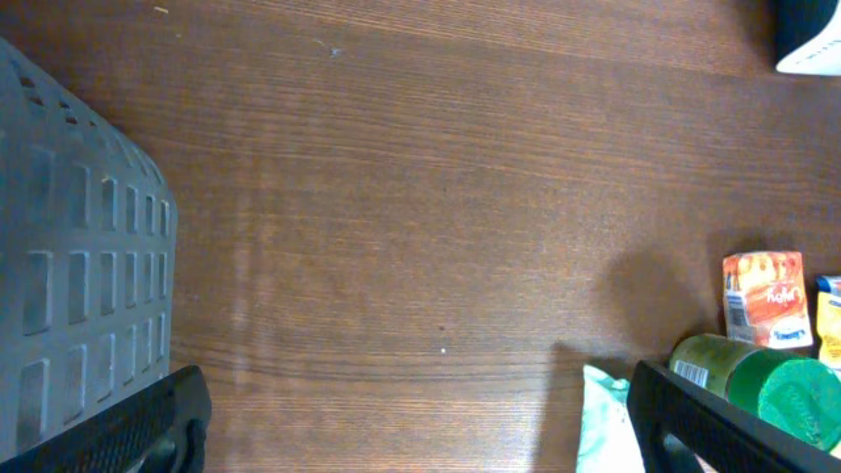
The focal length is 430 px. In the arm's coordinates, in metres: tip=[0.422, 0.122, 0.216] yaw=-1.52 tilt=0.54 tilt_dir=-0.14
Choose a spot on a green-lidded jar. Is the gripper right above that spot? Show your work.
Green-lidded jar: pixel (781, 385)
Where the gripper would land: (384, 303)
Error right in the image: about 0.249 m
Error up in the image: about -0.046 m
Image right, in the arm's axes = (cos(yaw), sin(yaw)) = (cos(-1.52), sin(-1.52)) = (0.051, -0.999)
Image up, in the arm's axes = (-sin(yaw), cos(yaw)) = (0.999, 0.051)
Move = error right * image right + error up * image up = 0.249 * (0.051, -0.999) + (-0.046) * (0.999, 0.051) = (-0.033, -0.251) m
Goal = tip + move = (0.422, 0.122) + (-0.033, -0.251) = (0.389, -0.129) m
Length of the move = sqrt((-0.033)^2 + (-0.251)^2) = 0.253 m
Lined up (within 0.02 m)? 0.253 >= 0.02, so no
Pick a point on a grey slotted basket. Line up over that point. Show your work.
Grey slotted basket: pixel (88, 214)
Where the gripper would land: (384, 303)
Error right in the image: about -0.132 m
Error up in the image: about 0.048 m
Image right, in the arm's axes = (cos(yaw), sin(yaw)) = (cos(-1.52), sin(-1.52)) = (0.051, -0.999)
Image up, in the arm's axes = (-sin(yaw), cos(yaw)) = (0.999, 0.051)
Move = error right * image right + error up * image up = -0.132 * (0.051, -0.999) + 0.048 * (0.999, 0.051) = (0.041, 0.134) m
Goal = tip + move = (0.422, 0.122) + (0.041, 0.134) = (0.463, 0.256) m
Length of the move = sqrt(0.041^2 + 0.134^2) = 0.140 m
Lined up to begin with (within 0.02 m)? 0.140 >= 0.02, so no
